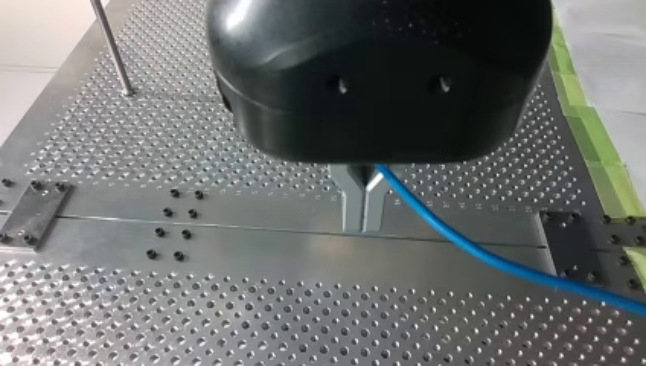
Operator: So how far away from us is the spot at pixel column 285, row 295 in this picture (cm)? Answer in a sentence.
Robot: The z-distance from the camera to the spot at pixel column 285, row 295 is 48.9 cm.
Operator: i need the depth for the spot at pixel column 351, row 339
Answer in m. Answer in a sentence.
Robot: The camera sees the spot at pixel column 351, row 339 at a depth of 0.459 m.
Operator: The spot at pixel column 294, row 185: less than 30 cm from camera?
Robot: No.
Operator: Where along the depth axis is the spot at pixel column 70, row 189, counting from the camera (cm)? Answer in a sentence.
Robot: From where the picture was taken, the spot at pixel column 70, row 189 is about 57.6 cm away.
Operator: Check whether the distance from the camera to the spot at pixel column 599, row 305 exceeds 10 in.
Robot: Yes.
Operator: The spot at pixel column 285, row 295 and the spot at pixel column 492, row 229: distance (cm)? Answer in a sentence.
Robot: The distance of the spot at pixel column 285, row 295 from the spot at pixel column 492, row 229 is about 25.7 cm.
